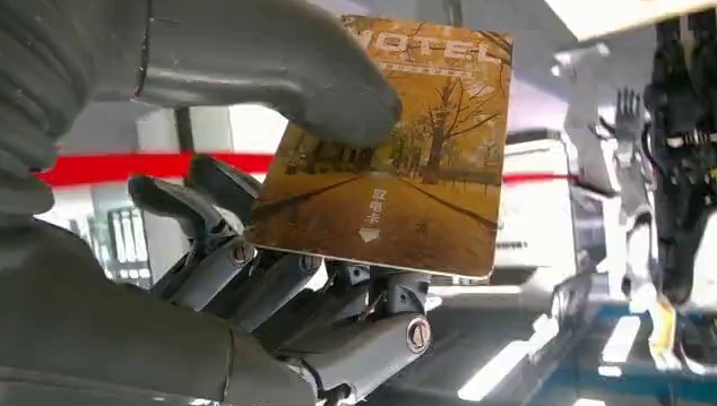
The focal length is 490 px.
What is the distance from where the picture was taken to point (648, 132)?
1821 mm

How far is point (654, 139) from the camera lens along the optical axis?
1816 millimetres

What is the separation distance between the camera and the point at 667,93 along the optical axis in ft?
5.882

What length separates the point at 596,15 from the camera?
498 mm

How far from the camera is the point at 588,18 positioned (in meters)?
0.509

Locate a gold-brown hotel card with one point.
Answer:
[395, 152]

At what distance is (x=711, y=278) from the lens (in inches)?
66.27
